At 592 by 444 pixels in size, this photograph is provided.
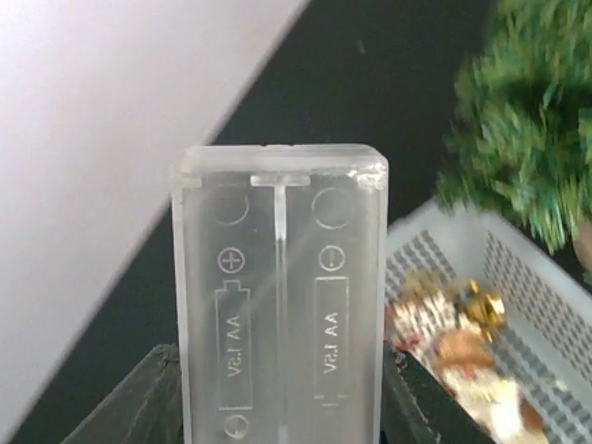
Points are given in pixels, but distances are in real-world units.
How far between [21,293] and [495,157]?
0.582 m

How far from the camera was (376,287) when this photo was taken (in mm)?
86

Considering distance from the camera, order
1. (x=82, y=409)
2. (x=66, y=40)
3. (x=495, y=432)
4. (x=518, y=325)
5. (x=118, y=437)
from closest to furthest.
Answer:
1. (x=118, y=437)
2. (x=495, y=432)
3. (x=518, y=325)
4. (x=66, y=40)
5. (x=82, y=409)

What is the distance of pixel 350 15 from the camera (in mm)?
767

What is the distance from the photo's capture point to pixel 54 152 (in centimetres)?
60.6

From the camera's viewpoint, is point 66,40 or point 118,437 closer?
point 118,437

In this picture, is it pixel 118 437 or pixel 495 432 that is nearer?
pixel 118 437

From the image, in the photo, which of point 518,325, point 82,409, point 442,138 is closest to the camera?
point 518,325

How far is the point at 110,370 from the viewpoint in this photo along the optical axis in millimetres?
694

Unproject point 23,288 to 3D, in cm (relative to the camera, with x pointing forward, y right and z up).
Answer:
(65.0, -33.1, -8.1)

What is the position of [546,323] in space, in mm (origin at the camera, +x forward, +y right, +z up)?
(465, 213, -86)

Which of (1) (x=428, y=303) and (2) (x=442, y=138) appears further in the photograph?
(2) (x=442, y=138)

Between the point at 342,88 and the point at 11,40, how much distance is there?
40.0cm

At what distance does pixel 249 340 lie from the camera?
0.087 m

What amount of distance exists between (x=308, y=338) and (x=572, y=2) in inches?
8.82

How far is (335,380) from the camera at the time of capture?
0.088 metres

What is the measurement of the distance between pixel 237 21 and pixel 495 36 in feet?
1.710

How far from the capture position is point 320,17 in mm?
792

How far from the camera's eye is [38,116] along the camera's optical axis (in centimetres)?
57.7

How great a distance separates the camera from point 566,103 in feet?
0.861

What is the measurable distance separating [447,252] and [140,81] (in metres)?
0.417

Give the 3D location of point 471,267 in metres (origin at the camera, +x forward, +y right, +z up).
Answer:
(0.526, 0.169, -0.043)

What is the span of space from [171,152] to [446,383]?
0.460 metres
